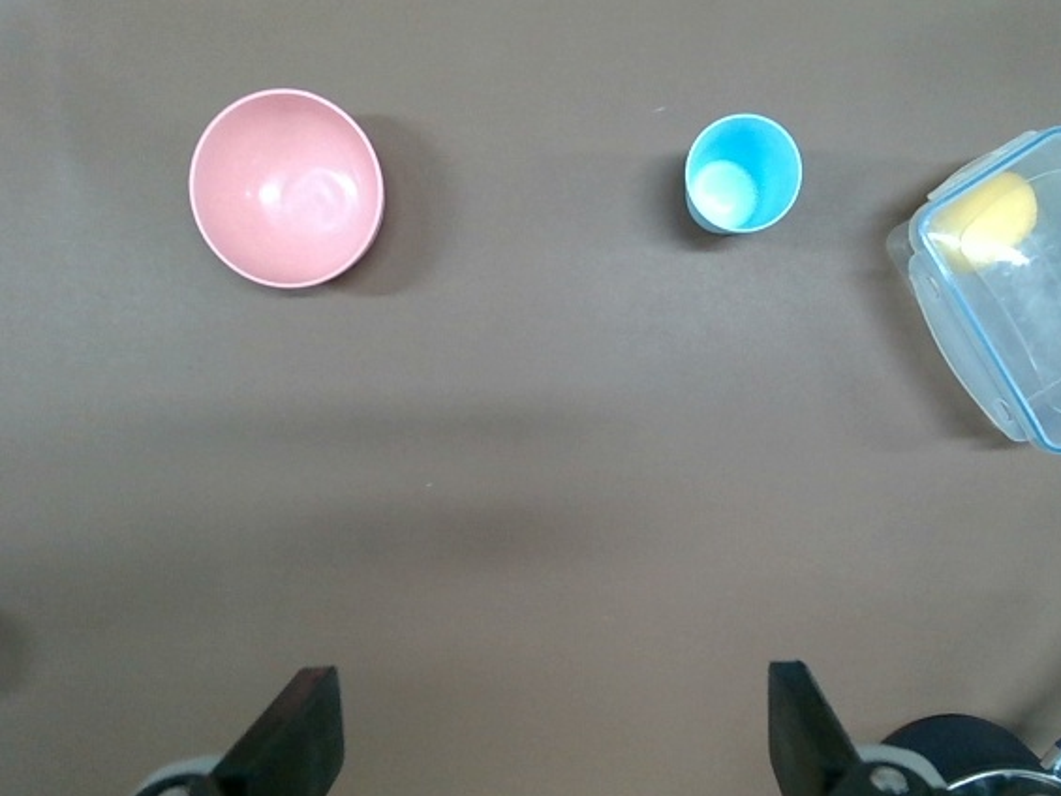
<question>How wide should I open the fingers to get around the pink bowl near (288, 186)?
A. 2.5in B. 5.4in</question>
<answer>B.</answer>
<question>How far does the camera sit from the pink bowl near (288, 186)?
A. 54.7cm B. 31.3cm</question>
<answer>A.</answer>
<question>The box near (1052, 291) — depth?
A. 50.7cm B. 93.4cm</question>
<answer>A.</answer>
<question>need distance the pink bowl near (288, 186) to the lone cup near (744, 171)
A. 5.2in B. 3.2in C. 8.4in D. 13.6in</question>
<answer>D.</answer>
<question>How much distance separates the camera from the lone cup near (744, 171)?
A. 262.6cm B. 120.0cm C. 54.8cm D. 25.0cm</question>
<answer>C.</answer>
